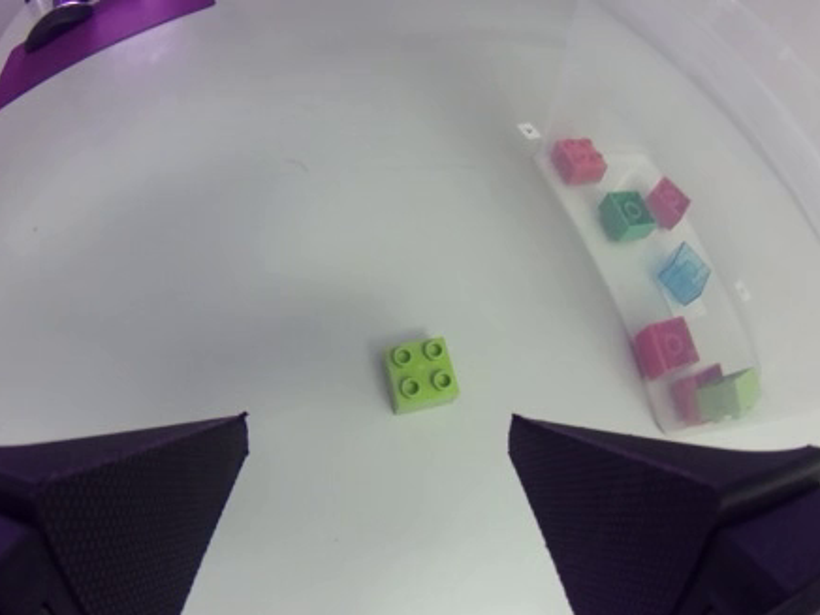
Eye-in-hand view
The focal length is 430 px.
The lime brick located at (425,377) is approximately 3.3 centimeters in width.
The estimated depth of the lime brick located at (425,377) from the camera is 20.9 centimeters.
